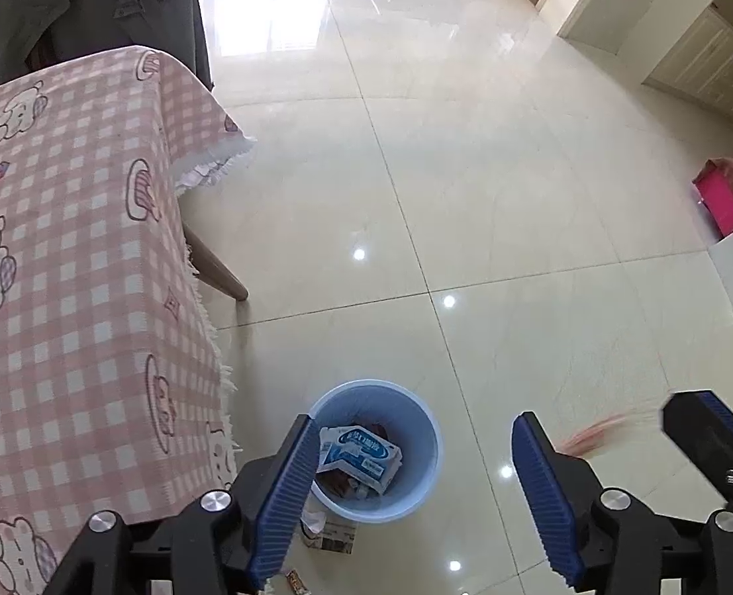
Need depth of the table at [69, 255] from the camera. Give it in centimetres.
21.5 centimeters.
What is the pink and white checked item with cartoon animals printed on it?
A tablecloth
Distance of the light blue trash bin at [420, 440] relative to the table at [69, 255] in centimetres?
65.1 centimeters.
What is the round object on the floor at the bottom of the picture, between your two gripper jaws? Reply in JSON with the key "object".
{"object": "light blue trash bin"}
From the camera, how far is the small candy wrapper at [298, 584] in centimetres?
72.6 centimeters.
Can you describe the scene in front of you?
I'm looking down at a glossy, light-coloured tiled floor in a room, with my gripper jaws in the lower part of the view. A round container with some rubbish in it stands on the floor, next to a table with a patterned cover on the left. There is a bright pink item at the right edge, and light reflects off the tiles.
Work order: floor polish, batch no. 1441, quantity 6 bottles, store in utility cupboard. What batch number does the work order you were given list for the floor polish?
Batch no. 1441
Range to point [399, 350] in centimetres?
99.7 centimeters.
